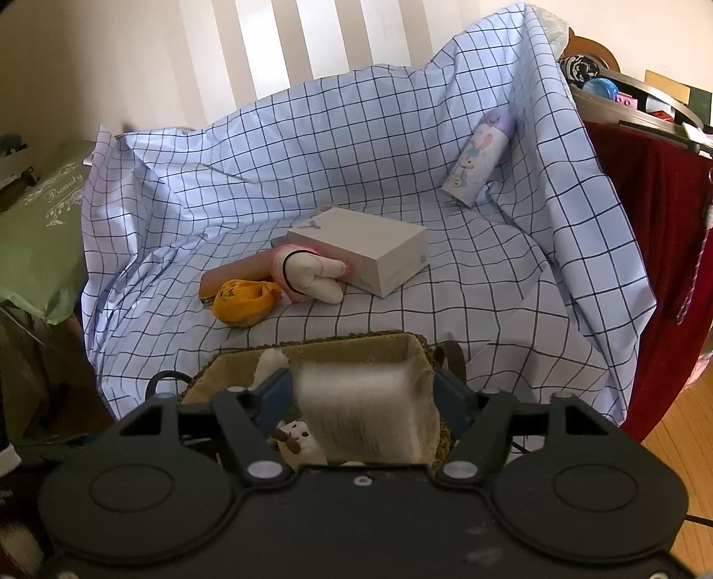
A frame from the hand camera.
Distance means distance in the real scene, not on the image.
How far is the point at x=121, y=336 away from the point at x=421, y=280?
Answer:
18 inches
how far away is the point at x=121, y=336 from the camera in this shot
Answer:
17 inches
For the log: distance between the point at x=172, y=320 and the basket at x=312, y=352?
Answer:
10 inches
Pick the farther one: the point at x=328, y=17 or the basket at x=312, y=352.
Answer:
the point at x=328, y=17
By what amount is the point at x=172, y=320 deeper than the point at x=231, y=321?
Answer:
3 inches
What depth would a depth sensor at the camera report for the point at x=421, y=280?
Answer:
15 inches
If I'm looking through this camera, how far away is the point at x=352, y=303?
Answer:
15 inches
